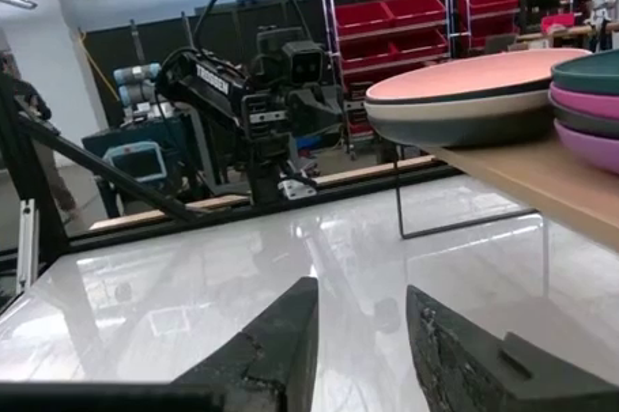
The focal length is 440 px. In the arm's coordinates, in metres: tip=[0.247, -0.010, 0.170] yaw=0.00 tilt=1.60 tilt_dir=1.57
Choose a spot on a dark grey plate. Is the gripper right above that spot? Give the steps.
Dark grey plate: pixel (593, 125)
Going straight down, the gripper lands: below the image
Gap right in the image ≈ 0.133 m
Gap up in the image ≈ 0.127 m
Image right, in the arm's axes = (cos(yaw), sin(yaw)) = (cos(0.00), sin(0.00)) = (1.000, 0.000)
Image up, in the arm's axes = (-sin(yaw), cos(yaw)) = (0.000, 1.000)
Move = gap right × image right + gap up × image up = 0.133 × (1.000, 0.000) + 0.127 × (0.000, 1.000) = (0.133, 0.127) m
Goal = tip + move = (0.247, -0.010) + (0.133, 0.127) = (0.380, 0.117) m
Distance to move = √(0.133² + 0.127²) = 0.184 m
Lined up (within 0.02 m)? 0.184 ≥ 0.02, so no
